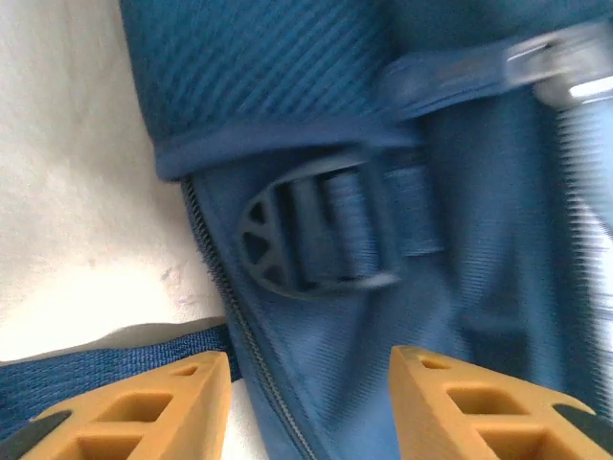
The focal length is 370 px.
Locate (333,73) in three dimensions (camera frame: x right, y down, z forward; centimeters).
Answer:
(0.9, -4.3, 10.4)

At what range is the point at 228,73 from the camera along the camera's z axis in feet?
0.322

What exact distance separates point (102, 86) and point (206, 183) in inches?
1.91

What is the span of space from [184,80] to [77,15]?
0.147 ft

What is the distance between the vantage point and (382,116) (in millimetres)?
110

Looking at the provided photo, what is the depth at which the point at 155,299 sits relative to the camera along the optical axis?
0.133 metres

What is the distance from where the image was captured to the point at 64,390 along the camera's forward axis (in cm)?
11.4

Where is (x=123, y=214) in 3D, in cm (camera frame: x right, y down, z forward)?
(-5.9, -0.4, 12.3)

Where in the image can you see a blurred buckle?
[316, 235]

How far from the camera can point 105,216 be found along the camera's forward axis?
0.119 m

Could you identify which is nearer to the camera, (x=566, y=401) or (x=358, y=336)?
(x=566, y=401)

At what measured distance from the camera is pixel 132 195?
0.410 feet

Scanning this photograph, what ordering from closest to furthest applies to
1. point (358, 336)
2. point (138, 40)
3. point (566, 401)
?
point (566, 401) < point (138, 40) < point (358, 336)

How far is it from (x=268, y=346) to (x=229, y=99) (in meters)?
0.075

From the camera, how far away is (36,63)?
0.339ft

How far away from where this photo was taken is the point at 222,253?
0.362ft

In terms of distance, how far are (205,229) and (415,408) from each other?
0.236 feet

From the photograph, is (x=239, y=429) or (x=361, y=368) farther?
(x=239, y=429)
